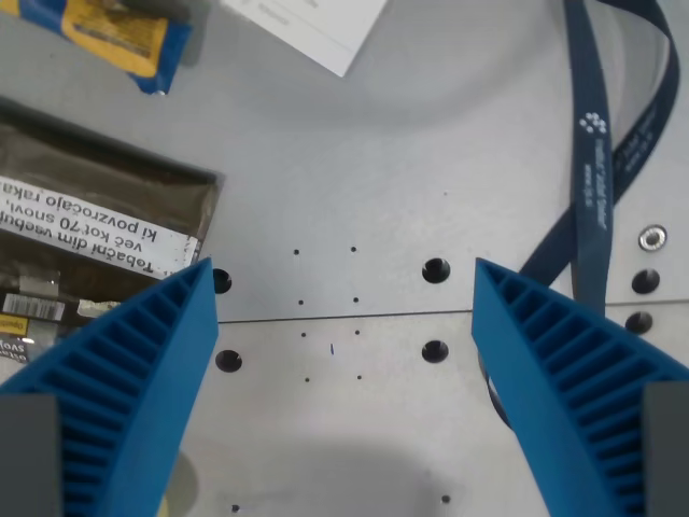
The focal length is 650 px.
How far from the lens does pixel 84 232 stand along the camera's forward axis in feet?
1.303

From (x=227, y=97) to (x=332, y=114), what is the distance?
0.195 ft

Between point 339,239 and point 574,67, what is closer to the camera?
point 574,67

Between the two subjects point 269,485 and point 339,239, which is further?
point 269,485

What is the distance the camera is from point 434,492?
493mm

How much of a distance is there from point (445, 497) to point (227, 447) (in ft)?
0.550

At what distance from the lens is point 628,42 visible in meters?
0.357

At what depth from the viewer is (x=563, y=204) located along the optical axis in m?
0.397

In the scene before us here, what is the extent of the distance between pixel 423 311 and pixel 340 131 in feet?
0.430

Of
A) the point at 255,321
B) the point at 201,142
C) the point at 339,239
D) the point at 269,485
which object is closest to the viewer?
the point at 201,142

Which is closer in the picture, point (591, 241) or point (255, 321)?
point (591, 241)

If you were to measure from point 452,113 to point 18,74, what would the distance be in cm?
24.2

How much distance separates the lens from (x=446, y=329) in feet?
1.421

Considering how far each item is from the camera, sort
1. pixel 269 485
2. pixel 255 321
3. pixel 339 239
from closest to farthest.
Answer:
pixel 339 239 → pixel 255 321 → pixel 269 485

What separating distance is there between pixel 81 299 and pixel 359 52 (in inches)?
8.77

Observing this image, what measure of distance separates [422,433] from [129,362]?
15.07 inches

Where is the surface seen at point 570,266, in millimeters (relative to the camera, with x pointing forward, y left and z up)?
(410, -139, -1)

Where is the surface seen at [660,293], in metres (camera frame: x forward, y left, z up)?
(0.425, -0.202, -0.018)

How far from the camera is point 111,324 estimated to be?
0.376ft

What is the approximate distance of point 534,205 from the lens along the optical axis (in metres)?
0.397

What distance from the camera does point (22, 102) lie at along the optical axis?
368 millimetres

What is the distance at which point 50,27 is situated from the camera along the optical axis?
0.327m

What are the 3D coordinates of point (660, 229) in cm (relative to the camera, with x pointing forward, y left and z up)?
(40.6, -19.3, 2.2)
